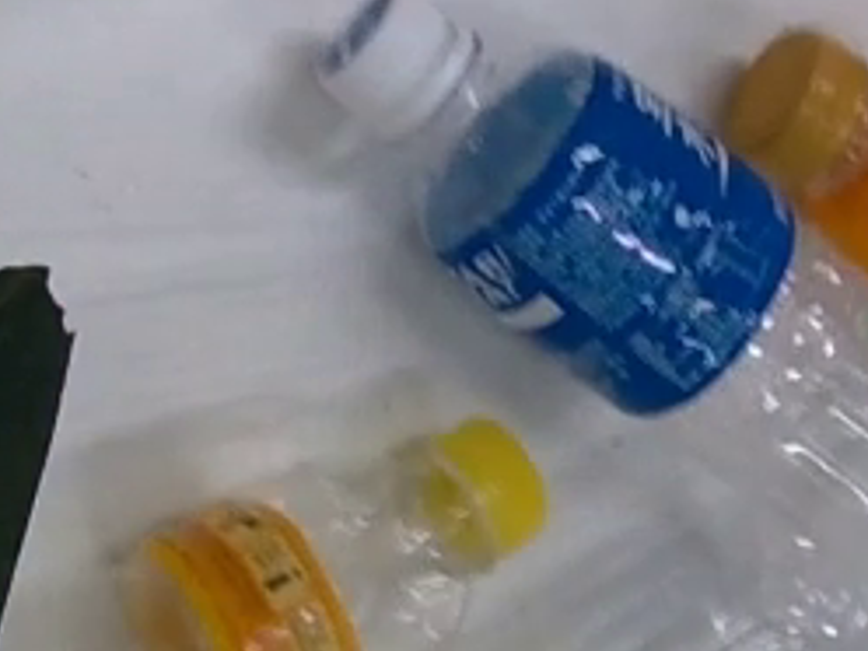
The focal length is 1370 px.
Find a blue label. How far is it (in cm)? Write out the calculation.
Pixel: (628, 246)
Edges: (471, 130), (752, 333)
Span in pixels = √((752 - 471)² + (333 - 130)²) = 347 px
Real span ≈ 7.9 cm
Distance from the camera = focal length · real span / span in pixels = 1370 · 7.9 / 347 = 31.2 cm
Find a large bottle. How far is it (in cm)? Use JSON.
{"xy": [278, 600], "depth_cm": 26.8}
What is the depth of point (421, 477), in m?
0.318
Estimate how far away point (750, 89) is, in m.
0.373
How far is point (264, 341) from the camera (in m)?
0.320
